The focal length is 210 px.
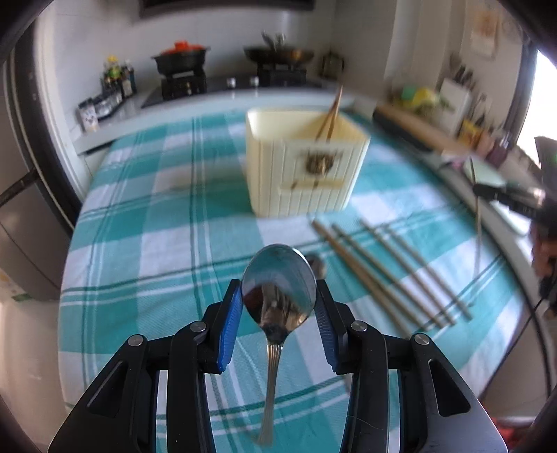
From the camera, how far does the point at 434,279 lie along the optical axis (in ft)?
0.872

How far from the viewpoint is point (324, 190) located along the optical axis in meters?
0.298

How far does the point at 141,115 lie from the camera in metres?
0.493

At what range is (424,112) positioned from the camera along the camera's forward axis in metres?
0.694

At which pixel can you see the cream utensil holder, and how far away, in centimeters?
(306, 167), 26.0 centimeters

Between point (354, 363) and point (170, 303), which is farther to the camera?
point (170, 303)

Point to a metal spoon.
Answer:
(278, 289)

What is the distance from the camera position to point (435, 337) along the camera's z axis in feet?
0.668

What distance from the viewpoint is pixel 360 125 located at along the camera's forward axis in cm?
62.9

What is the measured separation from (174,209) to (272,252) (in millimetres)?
260

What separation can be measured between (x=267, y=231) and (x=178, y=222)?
0.136 metres

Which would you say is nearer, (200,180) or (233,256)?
(233,256)

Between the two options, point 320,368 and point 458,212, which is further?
point 458,212

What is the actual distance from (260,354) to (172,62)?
921mm

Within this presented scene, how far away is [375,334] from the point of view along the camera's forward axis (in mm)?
68

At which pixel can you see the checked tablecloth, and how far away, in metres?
[146, 244], 0.272 metres

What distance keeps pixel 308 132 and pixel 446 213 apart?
0.355 m

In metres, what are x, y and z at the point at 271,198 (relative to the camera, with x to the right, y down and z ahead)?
(-0.007, -0.044, 0.292)

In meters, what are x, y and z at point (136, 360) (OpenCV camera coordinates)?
(-0.047, 0.043, 0.051)

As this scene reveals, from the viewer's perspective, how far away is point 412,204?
37.8 cm
